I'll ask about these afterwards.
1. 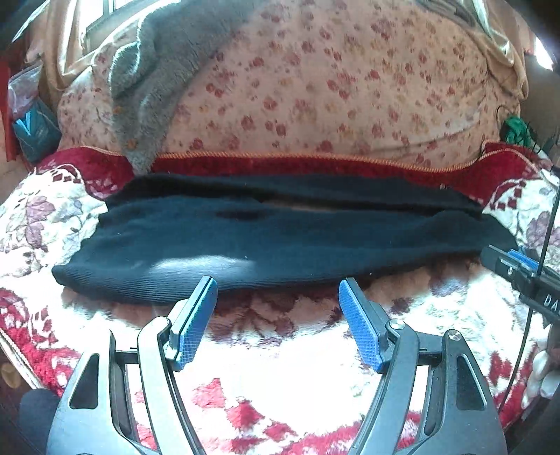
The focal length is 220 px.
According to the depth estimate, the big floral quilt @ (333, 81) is 36.4 cm from the camera.
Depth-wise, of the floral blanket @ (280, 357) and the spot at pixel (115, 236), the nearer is the floral blanket @ (280, 357).
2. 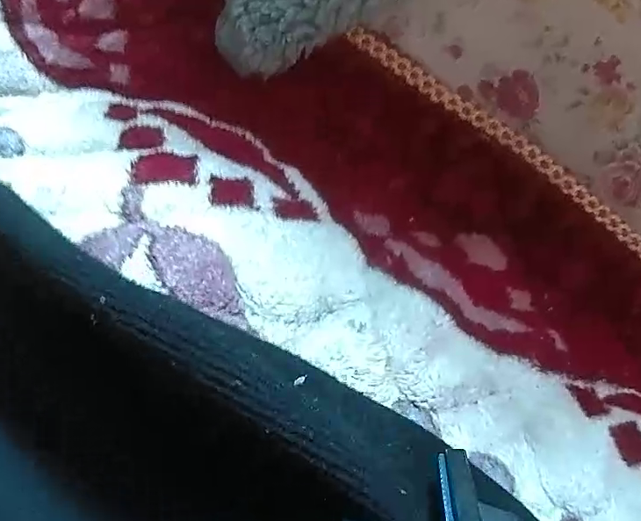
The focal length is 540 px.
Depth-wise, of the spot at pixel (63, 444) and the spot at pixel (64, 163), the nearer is the spot at pixel (63, 444).
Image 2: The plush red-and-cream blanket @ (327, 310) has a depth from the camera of 20.2 cm.
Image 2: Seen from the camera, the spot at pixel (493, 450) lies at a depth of 17.6 cm.
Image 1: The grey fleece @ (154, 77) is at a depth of 33.4 cm.
